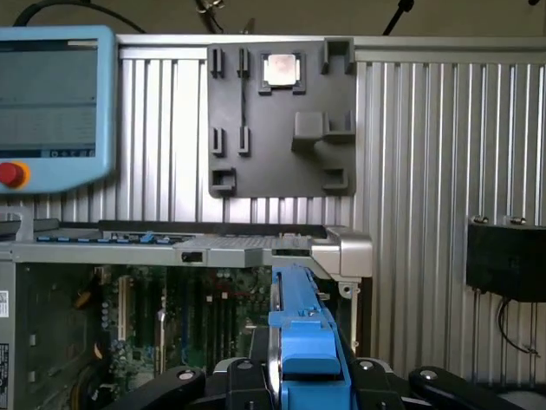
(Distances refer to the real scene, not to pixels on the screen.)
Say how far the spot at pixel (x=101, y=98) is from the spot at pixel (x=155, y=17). ~108 cm.
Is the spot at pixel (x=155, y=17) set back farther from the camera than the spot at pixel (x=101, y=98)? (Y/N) Y.
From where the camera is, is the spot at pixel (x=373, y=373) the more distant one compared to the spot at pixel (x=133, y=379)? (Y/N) N.
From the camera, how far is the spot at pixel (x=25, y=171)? ~45 cm.
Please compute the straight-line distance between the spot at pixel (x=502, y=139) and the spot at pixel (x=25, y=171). ~65 cm.
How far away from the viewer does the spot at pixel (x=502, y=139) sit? ~48 cm.
